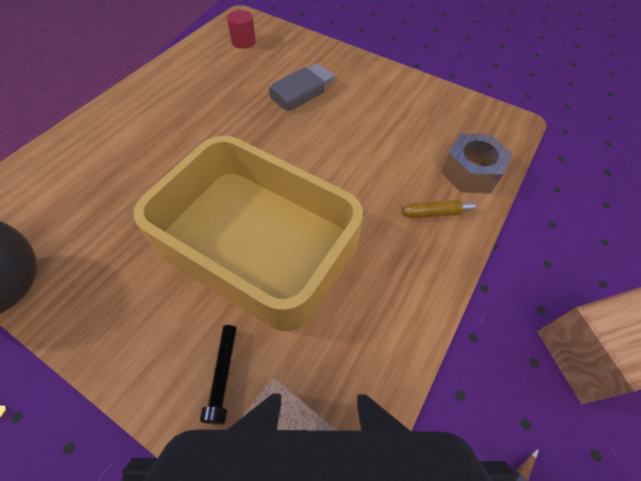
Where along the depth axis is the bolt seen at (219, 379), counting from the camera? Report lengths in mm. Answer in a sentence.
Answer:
It's 189 mm away.
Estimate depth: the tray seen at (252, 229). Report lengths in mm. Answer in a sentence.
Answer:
I'd estimate 244 mm.
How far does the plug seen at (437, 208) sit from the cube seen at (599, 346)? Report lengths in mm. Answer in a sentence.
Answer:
My estimate is 115 mm.
